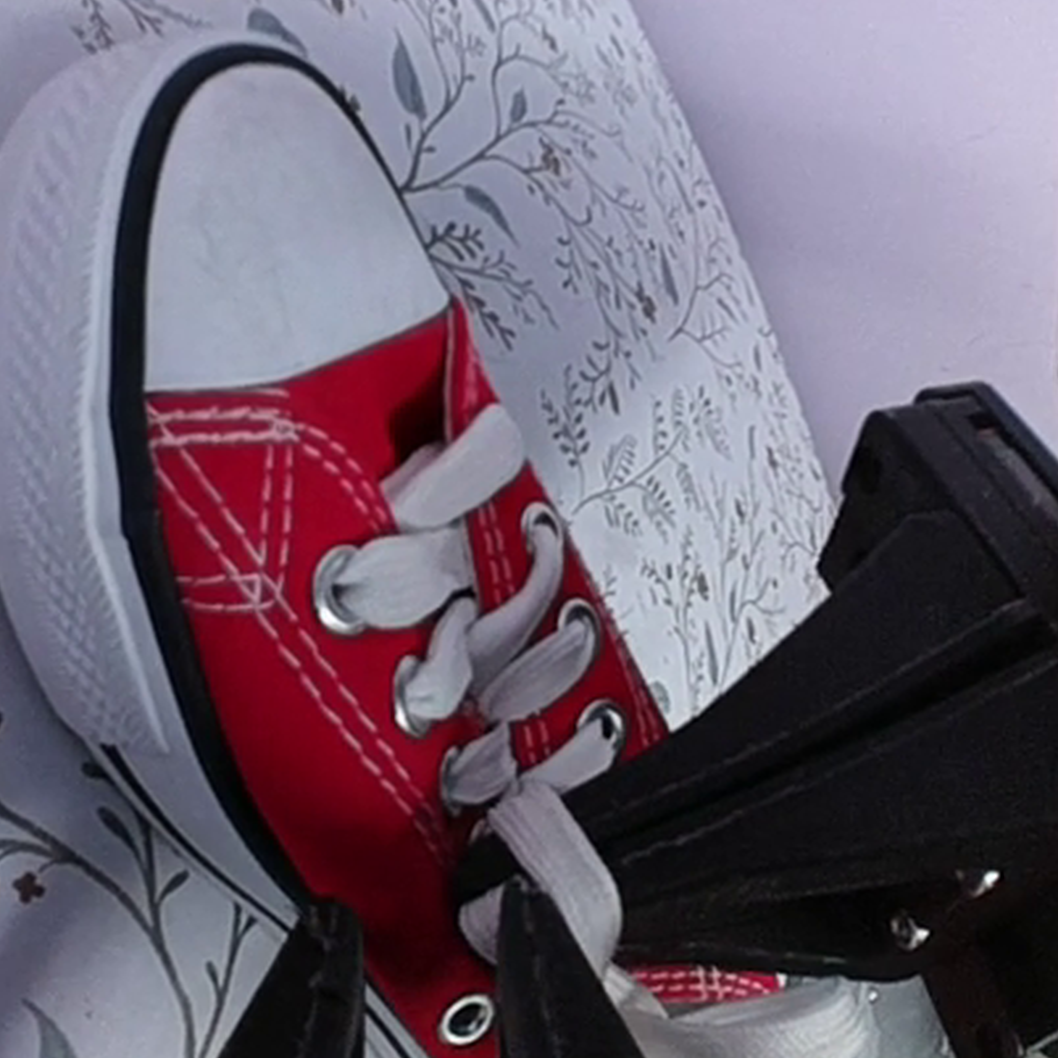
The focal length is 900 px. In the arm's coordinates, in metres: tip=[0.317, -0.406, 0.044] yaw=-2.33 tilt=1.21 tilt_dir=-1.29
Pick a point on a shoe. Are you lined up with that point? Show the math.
Shoe: at (293, 580)
Going straight down, the gripper lands at: (375, 927)
Gap right in the picture: about -0.026 m
Gap up in the picture: about 0.035 m
Picture right, in the arm's axes = (cos(yaw), sin(yaw)) = (cos(-2.33), sin(-2.33)) = (-0.688, -0.725)
Picture up, in the arm's axes = (-sin(yaw), cos(yaw)) = (0.725, -0.688)
Move = gap right * picture right + gap up * picture up = -0.026 * (-0.688, -0.725) + 0.035 * (0.725, -0.688) = (0.043, -0.005) m
Target = tip + move = (0.317, -0.406) + (0.043, -0.005) = (0.360, -0.411) m
Length of the move = sqrt(0.043^2 + (-0.005)^2) = 0.043 m
Lined up (within 0.02 m)? 0.043 >= 0.02, so no
